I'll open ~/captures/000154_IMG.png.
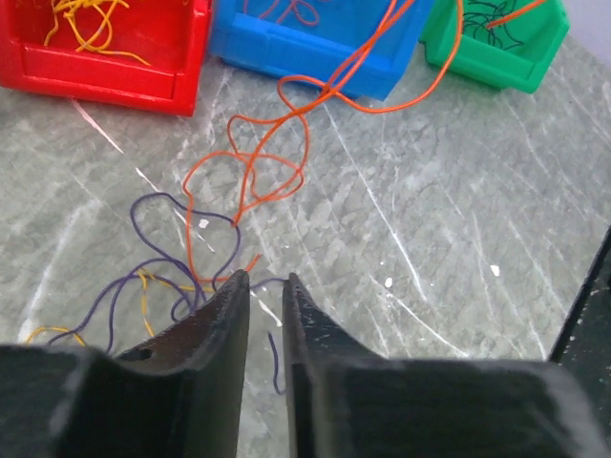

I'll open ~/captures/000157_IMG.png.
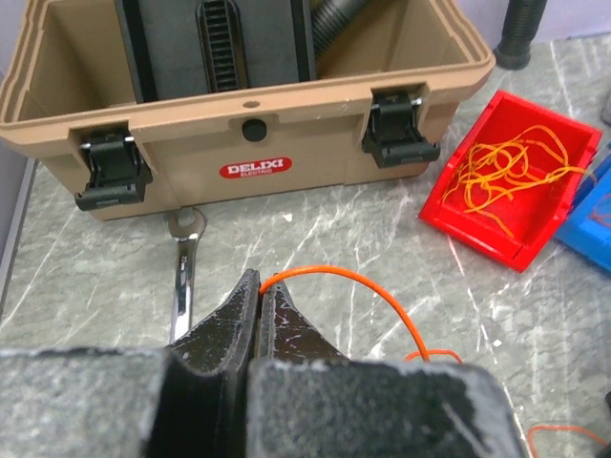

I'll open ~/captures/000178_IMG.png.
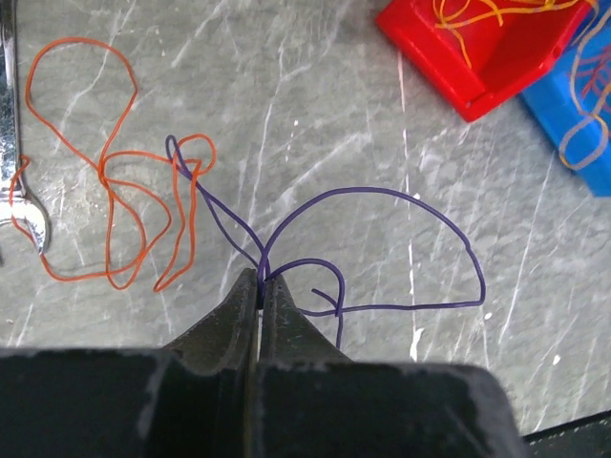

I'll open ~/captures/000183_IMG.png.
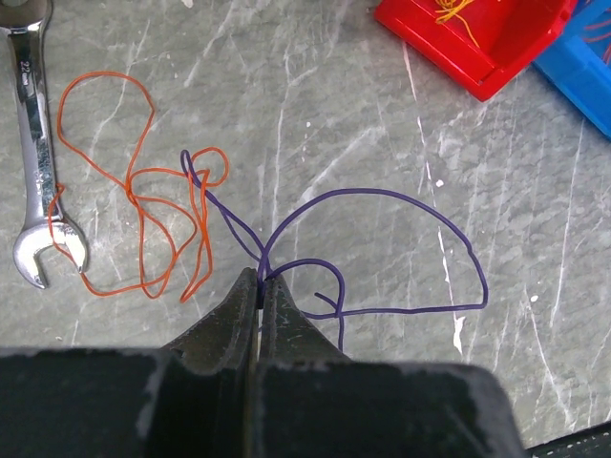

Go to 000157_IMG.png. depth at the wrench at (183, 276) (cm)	44.9
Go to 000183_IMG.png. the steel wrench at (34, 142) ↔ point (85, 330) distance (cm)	14.0
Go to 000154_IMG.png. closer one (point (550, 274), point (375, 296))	point (375, 296)
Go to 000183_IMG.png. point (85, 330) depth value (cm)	29.4
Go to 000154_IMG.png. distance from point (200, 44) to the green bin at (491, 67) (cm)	30.4
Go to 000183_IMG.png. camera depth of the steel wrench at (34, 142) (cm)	28.3
